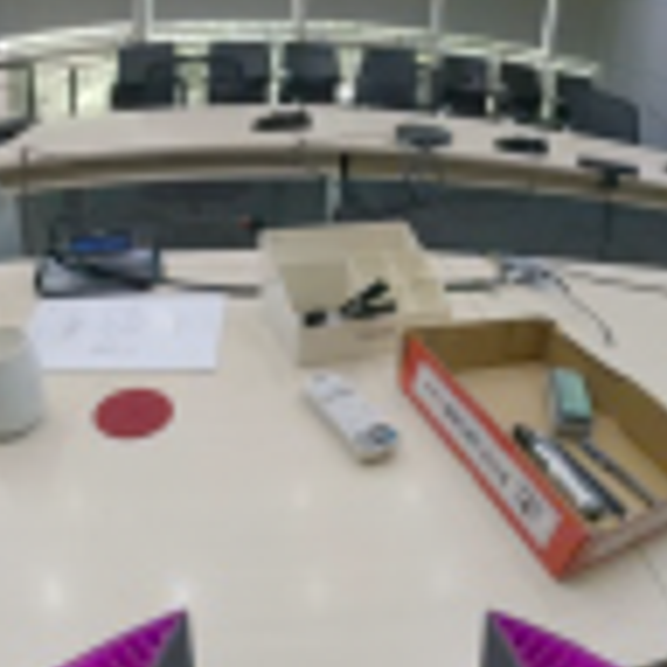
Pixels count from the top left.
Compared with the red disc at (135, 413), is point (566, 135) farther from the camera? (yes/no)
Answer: Yes
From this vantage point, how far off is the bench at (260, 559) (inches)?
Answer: I'd estimate 19.1 inches.
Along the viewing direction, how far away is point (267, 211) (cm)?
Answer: It's about 237.8 centimetres away.
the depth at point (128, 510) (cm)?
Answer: Estimated at 52.0 centimetres.
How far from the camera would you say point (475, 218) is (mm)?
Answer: 2541 millimetres, roughly.
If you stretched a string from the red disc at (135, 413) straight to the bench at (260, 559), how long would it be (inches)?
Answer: About 9.8 inches.
